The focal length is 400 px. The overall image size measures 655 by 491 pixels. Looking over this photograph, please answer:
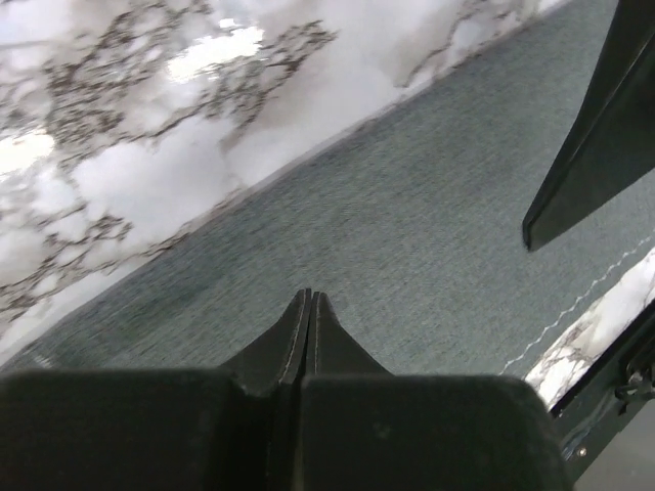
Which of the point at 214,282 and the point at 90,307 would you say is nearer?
the point at 90,307

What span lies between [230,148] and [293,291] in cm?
7.6

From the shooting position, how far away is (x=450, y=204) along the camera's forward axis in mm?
243

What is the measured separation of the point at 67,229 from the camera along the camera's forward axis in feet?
0.494

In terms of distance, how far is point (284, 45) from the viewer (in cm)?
17.2

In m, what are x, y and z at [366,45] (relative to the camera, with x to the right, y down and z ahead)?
(0.018, -0.098, 0.190)

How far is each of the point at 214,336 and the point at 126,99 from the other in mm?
108

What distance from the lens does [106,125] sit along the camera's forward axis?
14.8 cm

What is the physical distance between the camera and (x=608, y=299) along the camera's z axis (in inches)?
14.93

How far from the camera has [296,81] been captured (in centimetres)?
17.9

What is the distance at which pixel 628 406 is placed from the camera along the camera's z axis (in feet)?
1.517

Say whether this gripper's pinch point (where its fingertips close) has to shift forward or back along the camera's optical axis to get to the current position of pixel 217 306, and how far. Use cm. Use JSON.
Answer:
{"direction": "forward", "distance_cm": 3.9}

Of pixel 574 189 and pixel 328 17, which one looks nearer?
pixel 574 189

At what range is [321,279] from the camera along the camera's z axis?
8.32 inches

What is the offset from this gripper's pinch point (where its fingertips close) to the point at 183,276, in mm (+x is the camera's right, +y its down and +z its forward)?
(-58, -7, 27)

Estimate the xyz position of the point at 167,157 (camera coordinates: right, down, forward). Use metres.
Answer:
(-0.066, -0.038, 0.161)

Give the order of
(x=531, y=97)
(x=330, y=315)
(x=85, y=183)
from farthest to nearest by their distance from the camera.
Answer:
(x=531, y=97) > (x=85, y=183) > (x=330, y=315)

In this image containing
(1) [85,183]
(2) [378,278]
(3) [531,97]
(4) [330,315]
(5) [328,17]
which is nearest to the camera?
(4) [330,315]

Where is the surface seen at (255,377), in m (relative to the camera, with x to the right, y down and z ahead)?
(-0.013, 0.023, 0.072)

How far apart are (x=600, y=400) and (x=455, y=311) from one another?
0.292m

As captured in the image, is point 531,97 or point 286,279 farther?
point 531,97

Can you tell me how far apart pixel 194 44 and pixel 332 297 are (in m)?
0.134

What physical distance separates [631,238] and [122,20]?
422 mm

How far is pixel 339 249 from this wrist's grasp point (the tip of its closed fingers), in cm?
6.7

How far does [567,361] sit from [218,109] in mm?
376

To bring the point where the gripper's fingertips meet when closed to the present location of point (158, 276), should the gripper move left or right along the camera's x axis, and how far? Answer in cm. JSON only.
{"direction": "left", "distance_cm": 6.7}

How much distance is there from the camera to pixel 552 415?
38.9 cm
